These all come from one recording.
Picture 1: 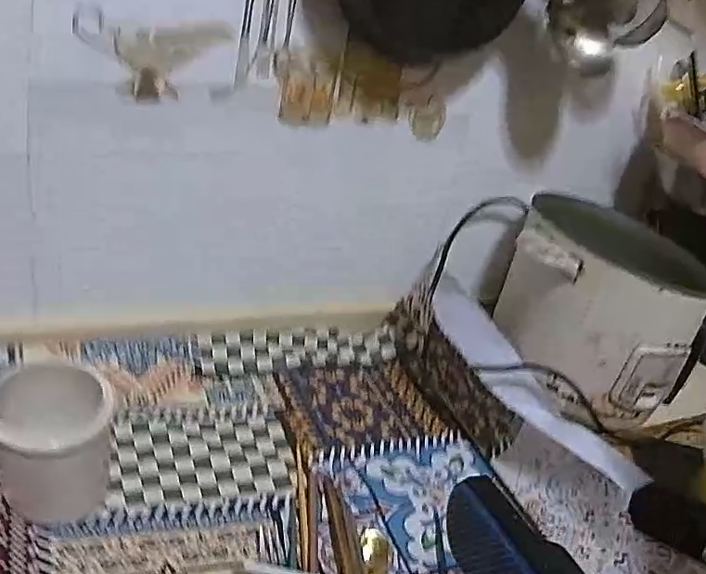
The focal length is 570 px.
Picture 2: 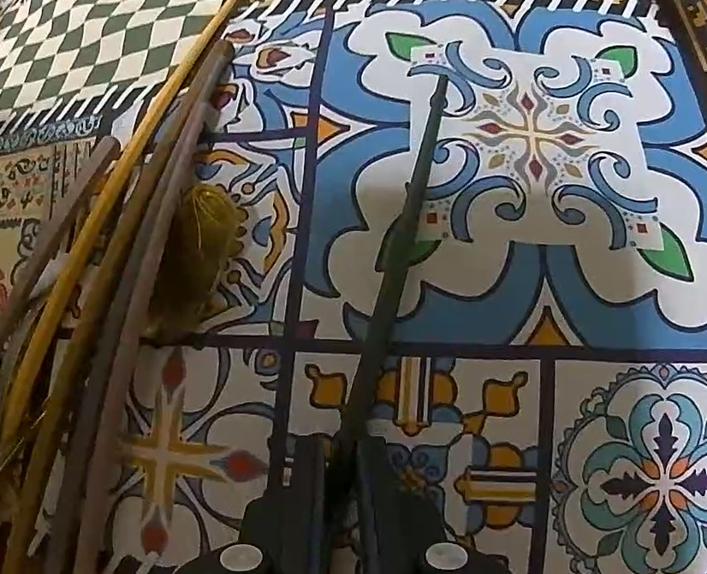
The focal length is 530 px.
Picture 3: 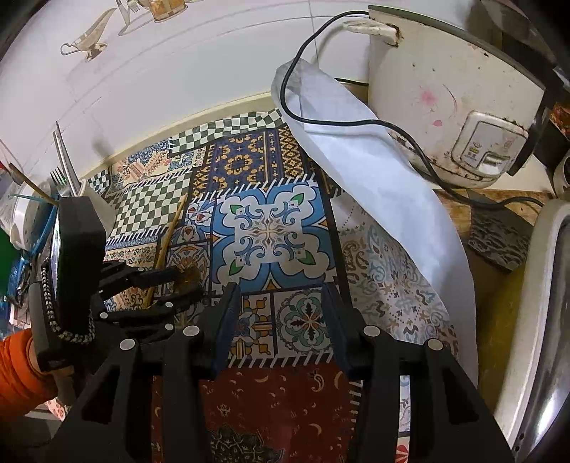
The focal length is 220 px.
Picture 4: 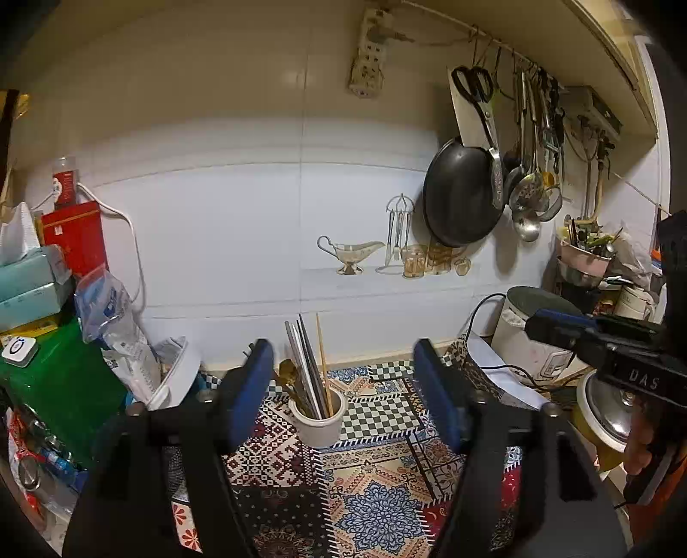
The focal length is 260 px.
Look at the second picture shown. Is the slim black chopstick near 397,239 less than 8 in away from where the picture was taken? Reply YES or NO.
YES
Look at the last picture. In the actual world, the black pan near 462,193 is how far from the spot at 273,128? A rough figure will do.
Around 14 in.
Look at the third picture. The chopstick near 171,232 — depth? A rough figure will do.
It's roughly 11 in from the lens.
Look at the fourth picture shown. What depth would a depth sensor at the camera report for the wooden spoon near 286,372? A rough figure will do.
About 16 in from the camera.
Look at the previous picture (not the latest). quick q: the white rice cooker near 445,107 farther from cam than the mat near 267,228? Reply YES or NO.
NO
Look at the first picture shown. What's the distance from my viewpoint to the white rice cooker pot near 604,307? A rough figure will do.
The camera is 21 in from the white rice cooker pot near 604,307.
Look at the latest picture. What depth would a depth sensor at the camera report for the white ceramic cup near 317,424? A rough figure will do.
It's about 15 in away.
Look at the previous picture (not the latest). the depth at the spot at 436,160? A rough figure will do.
About 7 in.
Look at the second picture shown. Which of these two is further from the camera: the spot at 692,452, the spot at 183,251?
The spot at 183,251 is deeper.
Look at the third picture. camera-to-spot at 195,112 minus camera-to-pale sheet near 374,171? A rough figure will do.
About 4 in further away.
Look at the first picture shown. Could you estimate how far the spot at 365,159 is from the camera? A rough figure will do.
Roughly 22 in from the viewpoint.
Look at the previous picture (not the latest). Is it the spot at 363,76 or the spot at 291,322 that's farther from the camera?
Probably the spot at 363,76.
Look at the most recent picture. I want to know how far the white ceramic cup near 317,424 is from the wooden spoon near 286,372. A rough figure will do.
~4 in
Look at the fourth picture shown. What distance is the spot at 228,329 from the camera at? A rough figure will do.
That's 20 in.
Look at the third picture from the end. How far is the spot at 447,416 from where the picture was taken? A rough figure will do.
The depth is 5 in.
